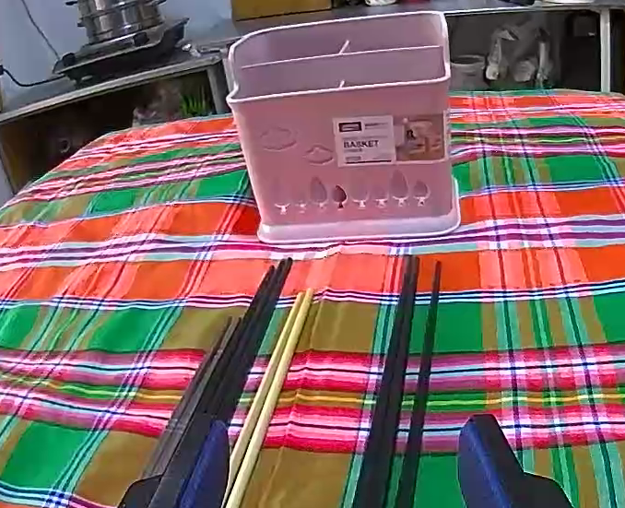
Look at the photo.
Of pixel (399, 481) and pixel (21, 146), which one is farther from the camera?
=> pixel (21, 146)
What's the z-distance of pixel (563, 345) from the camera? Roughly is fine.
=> around 27 cm
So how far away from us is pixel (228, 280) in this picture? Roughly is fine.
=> around 38 cm
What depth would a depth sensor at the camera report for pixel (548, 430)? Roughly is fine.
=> around 23 cm
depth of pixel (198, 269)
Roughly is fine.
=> around 40 cm
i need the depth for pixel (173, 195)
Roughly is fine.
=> around 51 cm
